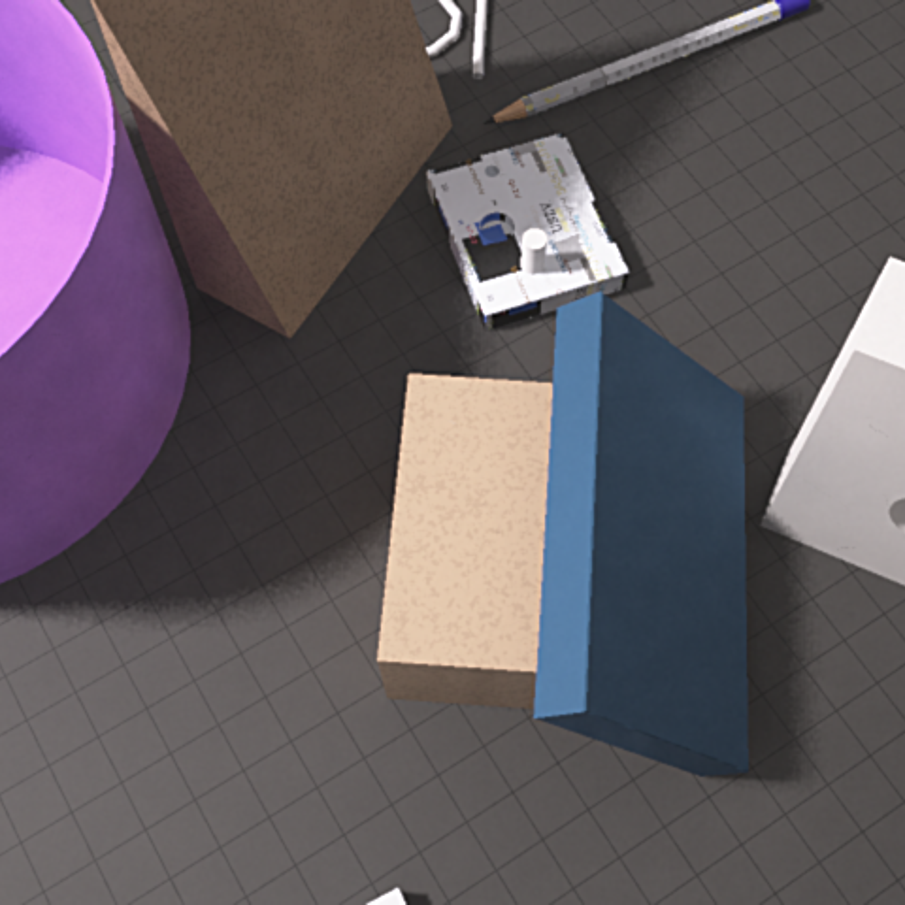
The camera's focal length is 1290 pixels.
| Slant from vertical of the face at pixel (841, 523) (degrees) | 0 |
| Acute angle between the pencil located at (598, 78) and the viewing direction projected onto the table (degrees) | 67 |
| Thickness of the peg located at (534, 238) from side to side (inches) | 0.3 |
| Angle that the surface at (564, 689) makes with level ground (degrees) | 42 |
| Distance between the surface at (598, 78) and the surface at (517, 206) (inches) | 2.9 |
